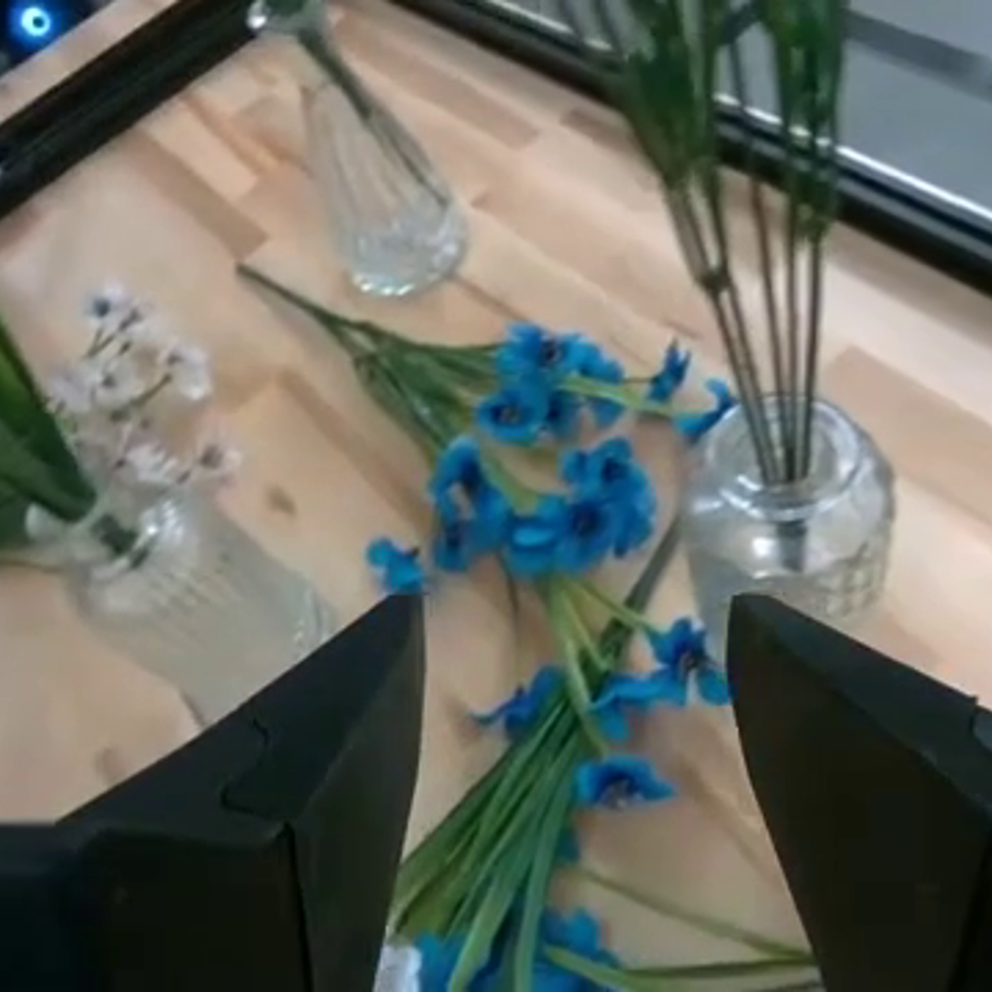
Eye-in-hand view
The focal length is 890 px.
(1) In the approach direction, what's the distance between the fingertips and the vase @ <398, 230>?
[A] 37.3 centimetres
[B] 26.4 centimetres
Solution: A
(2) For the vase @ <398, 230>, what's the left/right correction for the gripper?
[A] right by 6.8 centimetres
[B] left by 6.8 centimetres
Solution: B
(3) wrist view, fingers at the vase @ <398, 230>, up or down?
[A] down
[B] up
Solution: B
